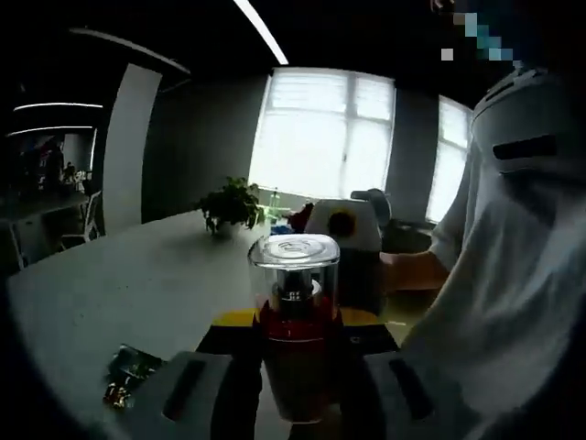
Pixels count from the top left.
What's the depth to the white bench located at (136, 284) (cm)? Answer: about 48 centimeters
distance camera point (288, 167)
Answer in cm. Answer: about 248 centimeters
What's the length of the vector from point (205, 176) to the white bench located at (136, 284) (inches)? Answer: about 98 inches
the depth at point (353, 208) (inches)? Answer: about 7 inches
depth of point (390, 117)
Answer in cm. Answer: about 206 centimeters
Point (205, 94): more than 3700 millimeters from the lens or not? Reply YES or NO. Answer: NO
